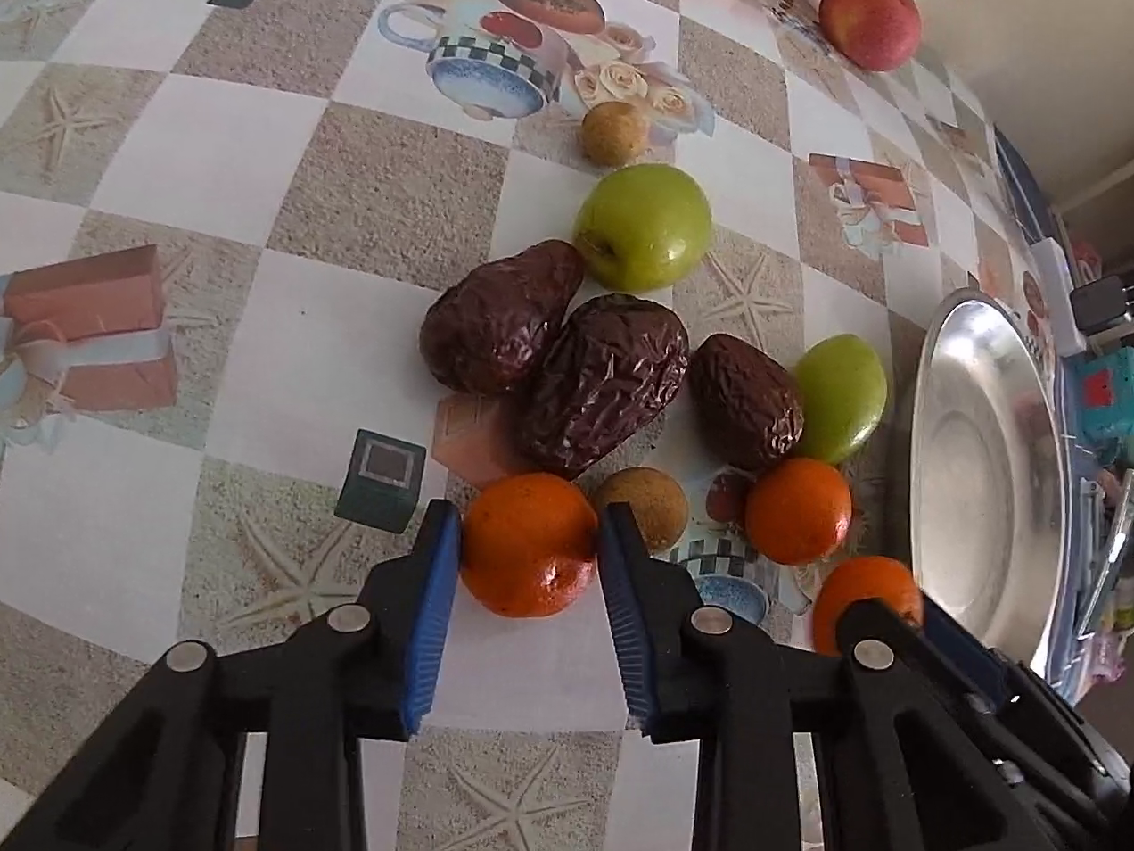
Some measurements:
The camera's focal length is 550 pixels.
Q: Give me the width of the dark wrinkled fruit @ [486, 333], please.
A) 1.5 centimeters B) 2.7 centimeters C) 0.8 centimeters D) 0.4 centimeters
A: B
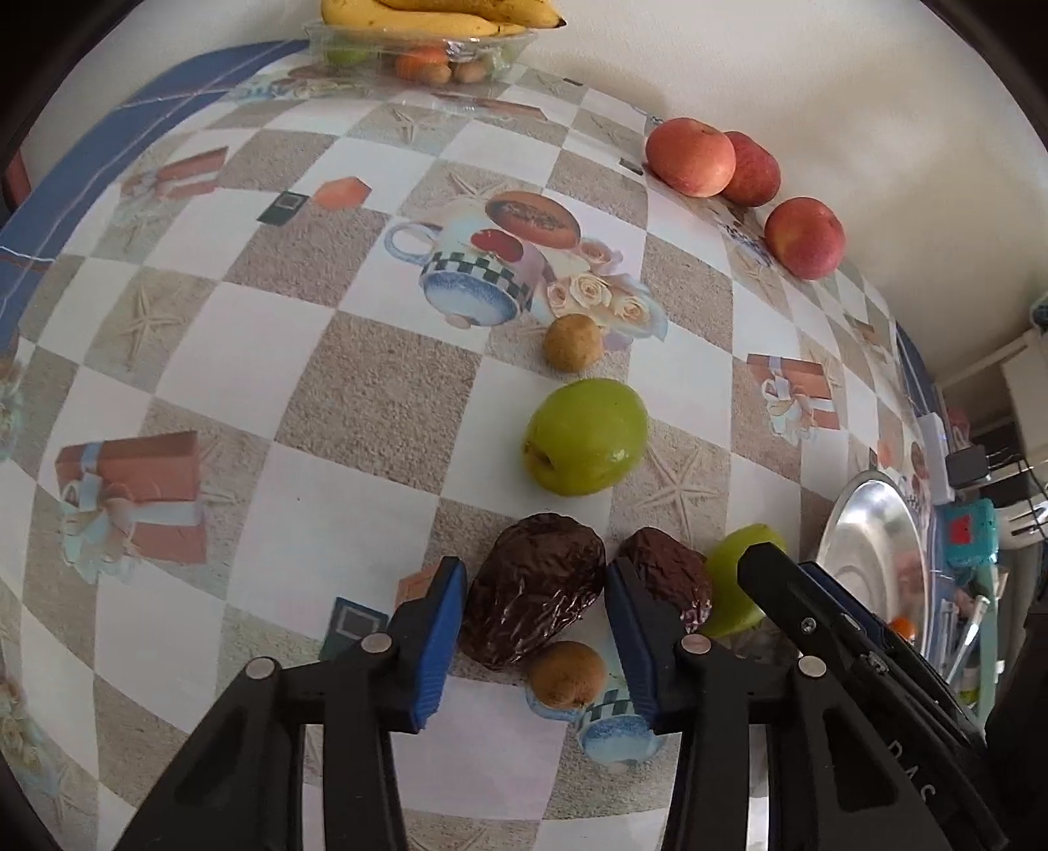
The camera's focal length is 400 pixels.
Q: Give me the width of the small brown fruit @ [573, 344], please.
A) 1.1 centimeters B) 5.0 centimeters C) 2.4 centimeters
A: C
